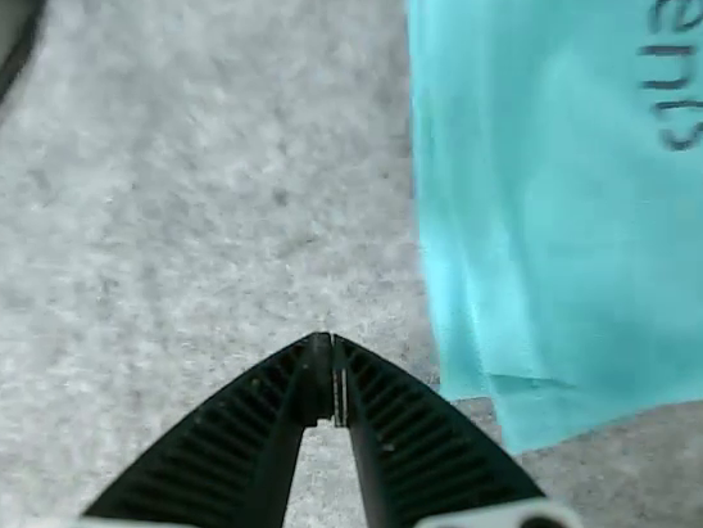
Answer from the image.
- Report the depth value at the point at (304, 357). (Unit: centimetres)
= 12.1
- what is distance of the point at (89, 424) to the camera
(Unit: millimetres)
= 189
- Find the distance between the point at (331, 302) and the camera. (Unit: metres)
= 0.172
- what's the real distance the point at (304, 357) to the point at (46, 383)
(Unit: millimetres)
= 108
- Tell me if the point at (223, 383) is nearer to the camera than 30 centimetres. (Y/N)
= Y.
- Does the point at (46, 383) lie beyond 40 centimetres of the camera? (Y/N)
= N.
